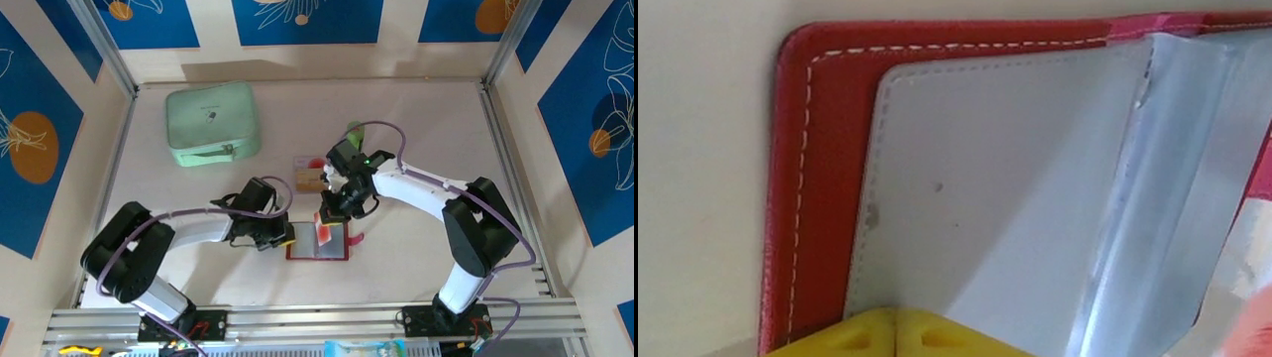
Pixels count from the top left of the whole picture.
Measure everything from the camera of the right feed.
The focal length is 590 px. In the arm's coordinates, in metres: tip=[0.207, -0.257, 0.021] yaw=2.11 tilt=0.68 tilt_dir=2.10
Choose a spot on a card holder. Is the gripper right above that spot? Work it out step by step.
Card holder: pixel (807, 138)
Spot straight below the gripper: (874, 319)
Error right in the image ≈ -0.011 m
Error up in the image ≈ 0.039 m
Image right, in the arm's axes = (cos(yaw), sin(yaw)) = (cos(2.11), sin(2.11)) = (-0.513, 0.858)
Image up, in the arm's axes = (-sin(yaw), cos(yaw)) = (-0.858, -0.513)
Move = error right · image right + error up · image up = -0.011 · (-0.513, 0.858) + 0.039 · (-0.858, -0.513) = (-0.028, -0.029) m
New position = tip + move = (0.207, -0.257) + (-0.028, -0.029) = (0.179, -0.286) m
Length of the move = √((-0.028)² + (-0.029)²) = 0.040 m
Lined up (within 0.02 m)? 0.040 ≥ 0.02, so no
